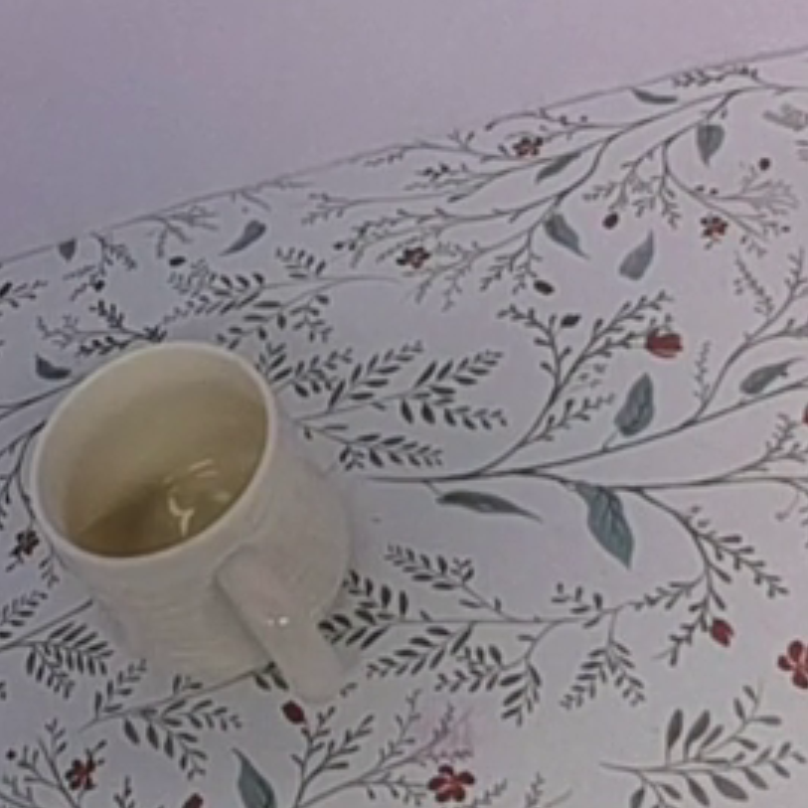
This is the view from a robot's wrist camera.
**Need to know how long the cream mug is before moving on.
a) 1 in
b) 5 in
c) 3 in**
b) 5 in

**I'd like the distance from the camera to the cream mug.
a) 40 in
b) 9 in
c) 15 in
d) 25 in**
c) 15 in

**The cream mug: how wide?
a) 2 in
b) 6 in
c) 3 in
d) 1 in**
c) 3 in

